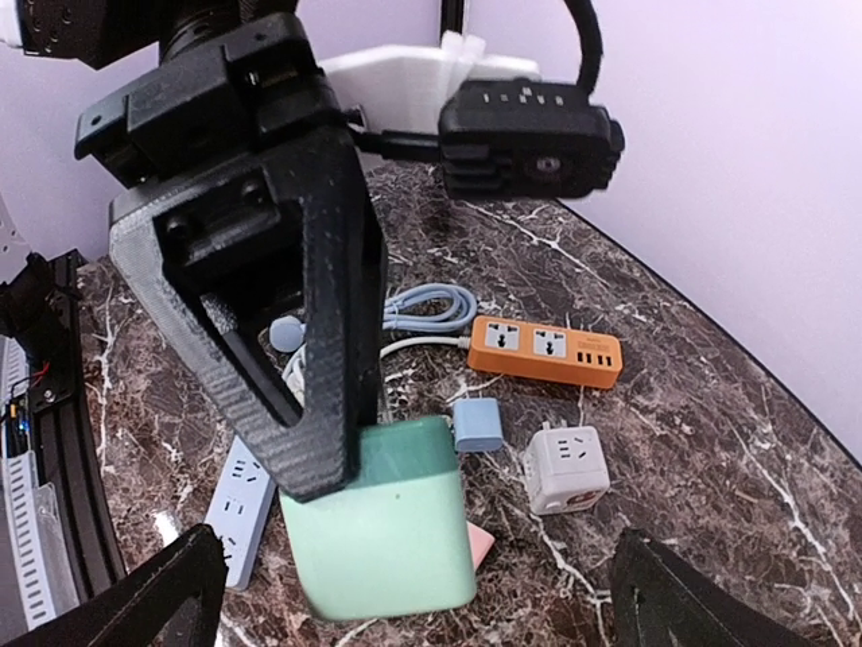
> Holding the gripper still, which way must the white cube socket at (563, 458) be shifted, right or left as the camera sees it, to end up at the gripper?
left
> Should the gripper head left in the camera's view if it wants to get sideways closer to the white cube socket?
no
